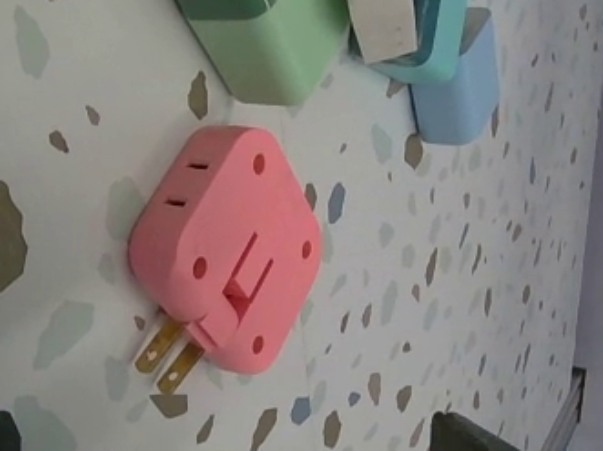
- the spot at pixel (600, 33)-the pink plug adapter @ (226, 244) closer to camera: The pink plug adapter @ (226, 244)
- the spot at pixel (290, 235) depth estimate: 8.6 inches
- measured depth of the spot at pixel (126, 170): 7.0 inches
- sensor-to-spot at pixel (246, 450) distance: 9.6 inches
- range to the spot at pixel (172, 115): 7.5 inches
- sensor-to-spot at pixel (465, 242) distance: 16.1 inches
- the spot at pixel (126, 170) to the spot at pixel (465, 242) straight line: 10.6 inches
